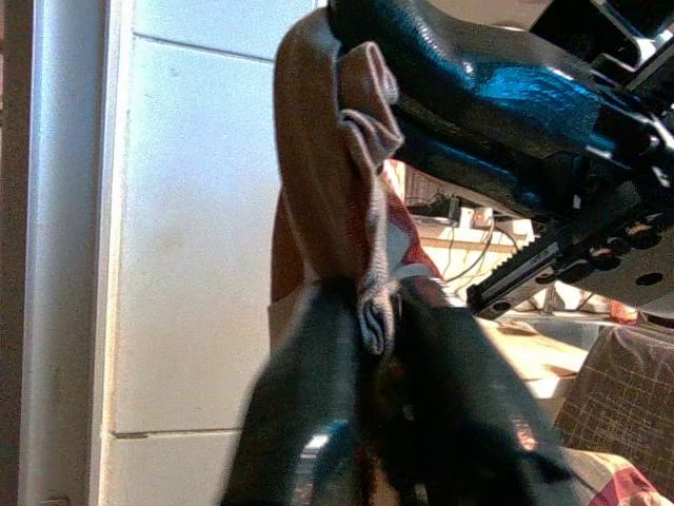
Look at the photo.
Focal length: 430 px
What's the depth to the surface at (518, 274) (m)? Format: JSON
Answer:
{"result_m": 0.117}
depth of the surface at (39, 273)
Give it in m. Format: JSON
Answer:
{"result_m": 0.287}
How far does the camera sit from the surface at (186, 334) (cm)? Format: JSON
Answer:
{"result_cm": 33.4}
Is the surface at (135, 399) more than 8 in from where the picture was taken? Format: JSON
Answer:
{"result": true}
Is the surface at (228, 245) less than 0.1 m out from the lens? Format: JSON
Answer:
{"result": false}
